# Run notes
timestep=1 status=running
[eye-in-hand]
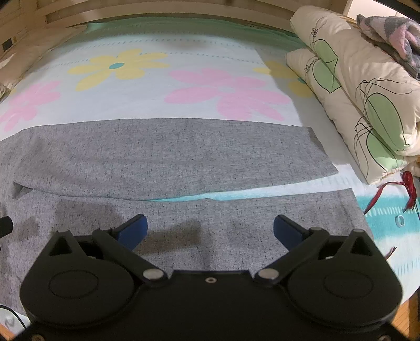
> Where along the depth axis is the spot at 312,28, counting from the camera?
around 386 mm
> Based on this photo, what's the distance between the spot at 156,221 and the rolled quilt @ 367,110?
around 435 mm
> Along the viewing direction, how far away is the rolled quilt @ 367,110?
around 292 mm
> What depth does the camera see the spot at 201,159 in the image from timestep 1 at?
around 294 mm
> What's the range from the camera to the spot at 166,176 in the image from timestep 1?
around 269 mm
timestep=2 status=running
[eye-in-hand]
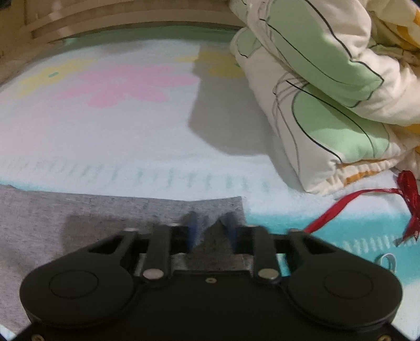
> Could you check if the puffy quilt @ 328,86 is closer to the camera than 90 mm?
no
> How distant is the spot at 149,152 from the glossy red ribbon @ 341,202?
around 233 mm
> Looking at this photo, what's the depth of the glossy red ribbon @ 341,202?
around 186 mm
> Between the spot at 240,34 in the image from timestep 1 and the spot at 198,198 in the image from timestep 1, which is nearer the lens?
the spot at 198,198 in the image from timestep 1
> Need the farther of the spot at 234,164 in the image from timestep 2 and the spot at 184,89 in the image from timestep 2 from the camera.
the spot at 184,89 in the image from timestep 2
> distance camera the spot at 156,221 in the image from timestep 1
around 235 mm
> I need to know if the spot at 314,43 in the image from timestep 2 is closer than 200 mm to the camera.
yes
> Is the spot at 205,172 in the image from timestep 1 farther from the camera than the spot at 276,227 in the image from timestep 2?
yes
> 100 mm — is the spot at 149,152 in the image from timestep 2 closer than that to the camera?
no
